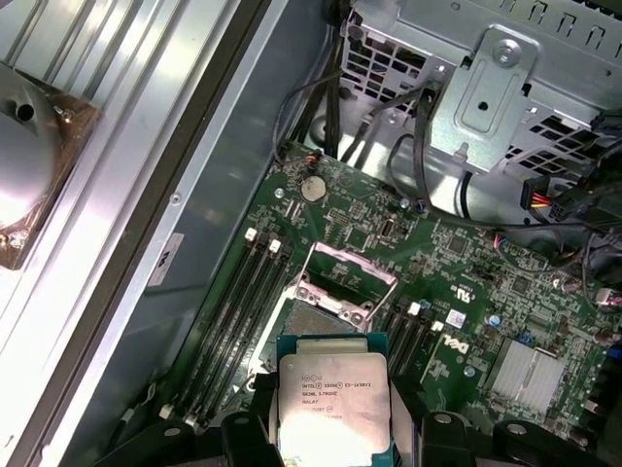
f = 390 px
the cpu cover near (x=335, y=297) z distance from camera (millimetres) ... 300
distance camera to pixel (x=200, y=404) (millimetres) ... 297
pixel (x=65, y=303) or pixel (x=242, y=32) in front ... pixel (x=242, y=32)
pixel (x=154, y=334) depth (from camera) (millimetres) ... 239
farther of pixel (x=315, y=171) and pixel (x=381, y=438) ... pixel (x=315, y=171)
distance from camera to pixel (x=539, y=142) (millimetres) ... 271
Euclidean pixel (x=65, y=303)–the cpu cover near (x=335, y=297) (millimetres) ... 234
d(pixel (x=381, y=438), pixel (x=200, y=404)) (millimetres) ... 198
